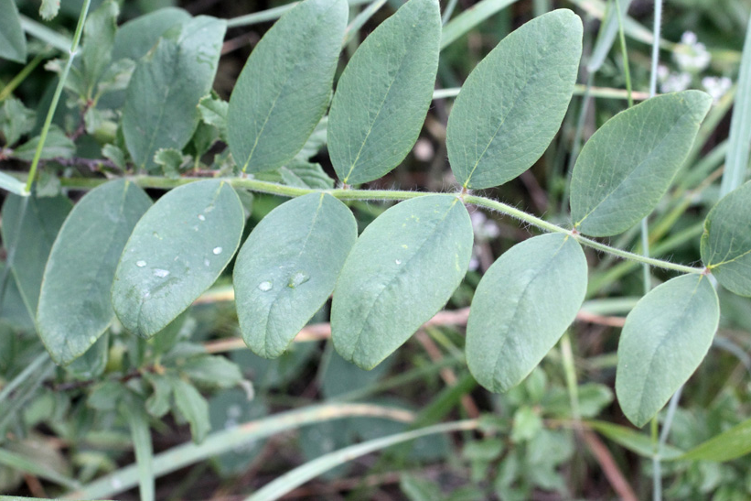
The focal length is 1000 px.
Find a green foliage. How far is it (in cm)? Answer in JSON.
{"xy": [515, 102], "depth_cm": 16.6}
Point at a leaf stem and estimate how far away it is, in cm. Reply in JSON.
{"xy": [393, 196], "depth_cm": 16.9}
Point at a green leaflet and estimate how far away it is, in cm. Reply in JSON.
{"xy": [384, 92], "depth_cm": 17.1}
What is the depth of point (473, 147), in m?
0.170
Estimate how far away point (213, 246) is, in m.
0.170
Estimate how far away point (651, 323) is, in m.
0.163
